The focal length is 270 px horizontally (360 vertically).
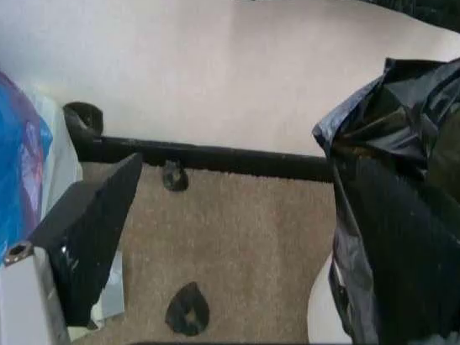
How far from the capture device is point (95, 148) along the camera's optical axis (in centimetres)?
50.7

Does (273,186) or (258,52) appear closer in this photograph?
(258,52)

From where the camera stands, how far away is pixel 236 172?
556 mm

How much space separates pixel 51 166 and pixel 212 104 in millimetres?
248

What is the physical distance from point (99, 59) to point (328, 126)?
0.336 meters

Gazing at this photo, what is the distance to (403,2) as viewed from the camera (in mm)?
329

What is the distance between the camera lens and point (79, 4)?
35.4 cm

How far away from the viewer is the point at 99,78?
1.401 feet

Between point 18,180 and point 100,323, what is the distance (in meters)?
0.186

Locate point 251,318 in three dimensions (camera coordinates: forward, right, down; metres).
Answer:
(0.442, 0.035, 0.175)

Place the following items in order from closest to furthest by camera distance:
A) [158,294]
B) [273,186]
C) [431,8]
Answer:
[431,8] → [158,294] → [273,186]

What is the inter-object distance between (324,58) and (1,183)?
1.402 ft

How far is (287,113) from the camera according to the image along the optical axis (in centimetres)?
48.0

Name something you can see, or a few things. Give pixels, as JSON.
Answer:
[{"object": "garbage bag", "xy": [396, 128]}]

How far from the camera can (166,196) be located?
51.3 centimetres

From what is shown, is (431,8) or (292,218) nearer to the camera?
(431,8)

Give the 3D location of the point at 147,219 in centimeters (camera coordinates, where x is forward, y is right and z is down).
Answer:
(48.8, -14.7, 6.3)

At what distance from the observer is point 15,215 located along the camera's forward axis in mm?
294
